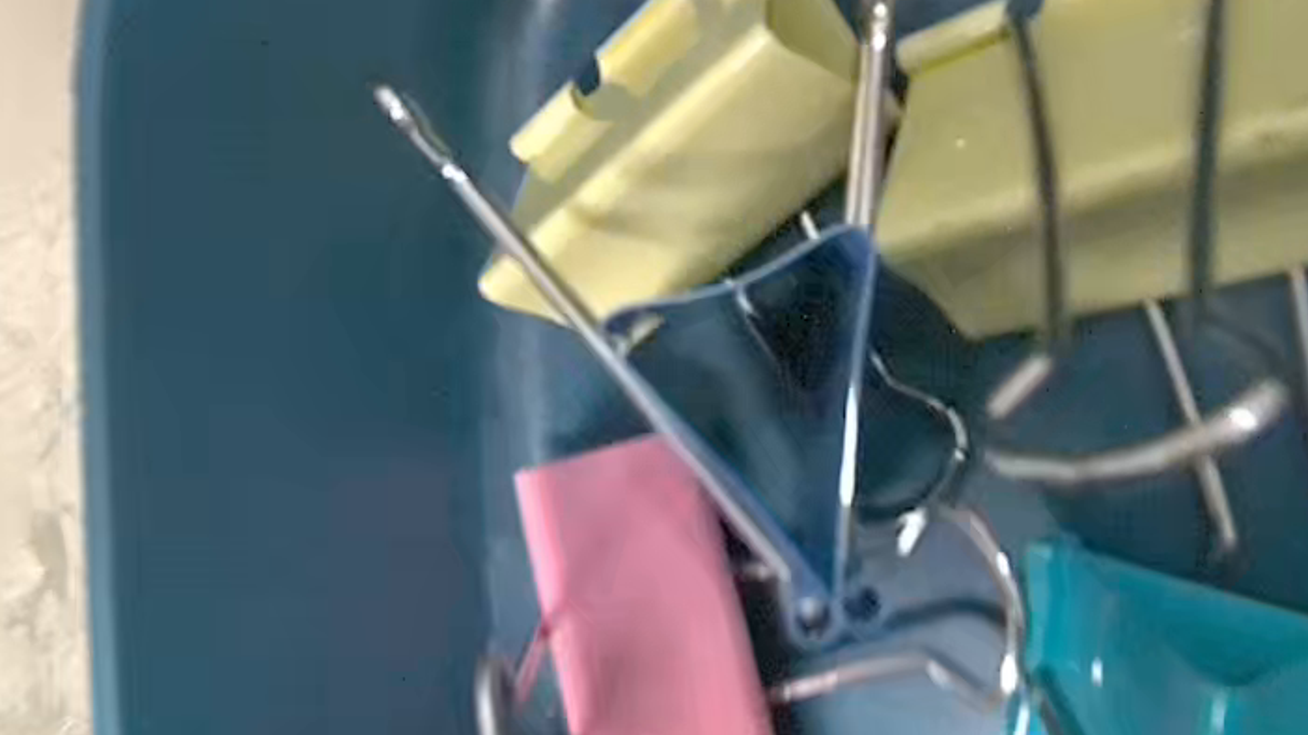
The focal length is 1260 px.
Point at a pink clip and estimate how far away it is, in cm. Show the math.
Position in the image: (670, 732)
Endpoints: (564, 709), (753, 658)
Span in pixels = √((753 - 564)² + (709 - 658)²) = 196 px
Real span ≈ 2.3 cm
Depth = focal length · real span / span in pixels = 1260 · 2.3 / 196 = 14.8 cm
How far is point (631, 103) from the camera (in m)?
0.152
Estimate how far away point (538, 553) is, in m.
0.156
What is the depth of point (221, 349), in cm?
15.4
